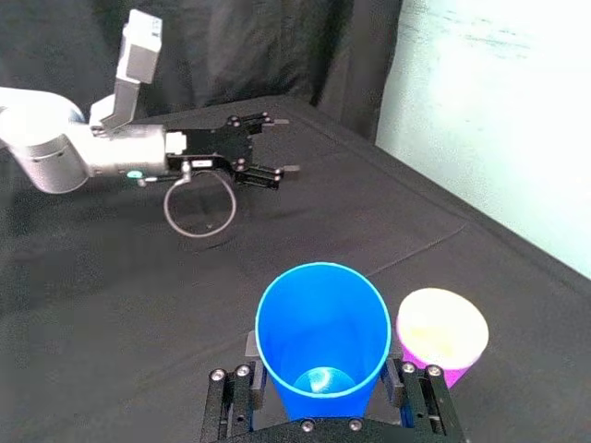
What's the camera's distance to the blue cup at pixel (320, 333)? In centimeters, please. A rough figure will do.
19 cm
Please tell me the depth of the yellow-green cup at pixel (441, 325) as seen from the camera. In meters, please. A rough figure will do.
0.27 m
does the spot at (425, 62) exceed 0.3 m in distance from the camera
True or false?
true
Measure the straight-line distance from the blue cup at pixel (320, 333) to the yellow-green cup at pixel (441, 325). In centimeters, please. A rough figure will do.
13 cm
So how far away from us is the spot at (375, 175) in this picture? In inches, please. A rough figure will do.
24 in
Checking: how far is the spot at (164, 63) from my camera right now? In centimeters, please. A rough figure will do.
74 cm
